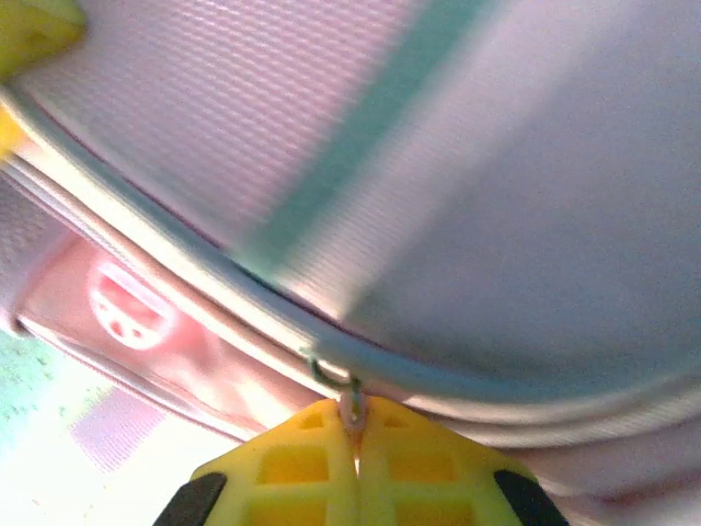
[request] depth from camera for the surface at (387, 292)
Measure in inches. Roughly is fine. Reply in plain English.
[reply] Roughly 3 in.
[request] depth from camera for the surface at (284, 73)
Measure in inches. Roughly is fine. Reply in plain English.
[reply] Roughly 3 in.
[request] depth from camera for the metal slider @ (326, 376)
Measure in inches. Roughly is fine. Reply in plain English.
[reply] Roughly 4 in.
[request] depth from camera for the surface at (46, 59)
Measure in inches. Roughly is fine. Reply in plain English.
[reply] Roughly 3 in.
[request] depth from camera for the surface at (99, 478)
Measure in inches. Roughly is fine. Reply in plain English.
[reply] Roughly 7 in.
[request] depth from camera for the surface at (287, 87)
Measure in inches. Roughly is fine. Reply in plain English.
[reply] Roughly 3 in.
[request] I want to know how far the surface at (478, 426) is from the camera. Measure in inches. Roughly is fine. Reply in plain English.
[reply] Estimated at 4 in.
